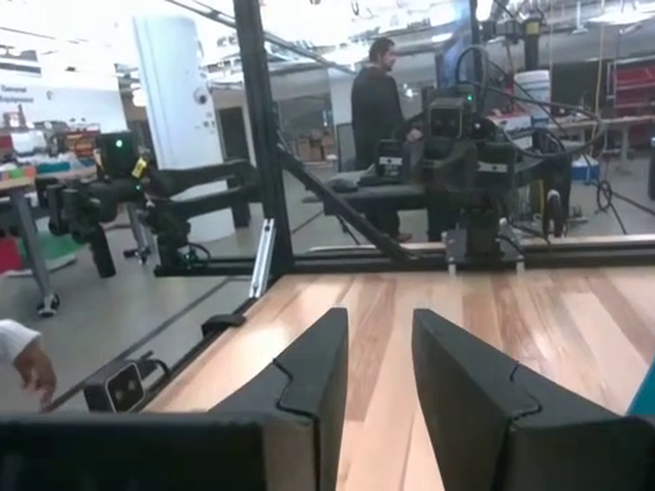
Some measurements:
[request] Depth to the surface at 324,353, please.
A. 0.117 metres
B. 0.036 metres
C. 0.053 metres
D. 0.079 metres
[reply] D
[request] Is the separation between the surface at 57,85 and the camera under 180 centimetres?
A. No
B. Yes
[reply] A
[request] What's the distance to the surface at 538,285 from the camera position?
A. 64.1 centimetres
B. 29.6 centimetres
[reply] A
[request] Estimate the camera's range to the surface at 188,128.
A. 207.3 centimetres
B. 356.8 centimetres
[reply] B
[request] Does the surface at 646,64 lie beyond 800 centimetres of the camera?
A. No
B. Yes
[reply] A
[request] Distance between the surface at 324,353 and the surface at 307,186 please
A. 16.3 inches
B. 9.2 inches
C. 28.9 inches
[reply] C
